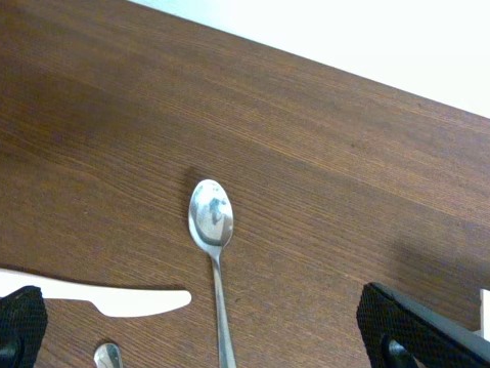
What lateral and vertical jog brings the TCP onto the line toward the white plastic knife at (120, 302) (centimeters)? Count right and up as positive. -6.9, -13.6
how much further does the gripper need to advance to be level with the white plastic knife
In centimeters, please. 13.2
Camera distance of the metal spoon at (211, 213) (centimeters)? 29.4
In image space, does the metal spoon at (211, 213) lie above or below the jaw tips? above
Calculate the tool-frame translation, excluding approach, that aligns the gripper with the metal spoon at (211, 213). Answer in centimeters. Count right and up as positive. 0.6, -8.0
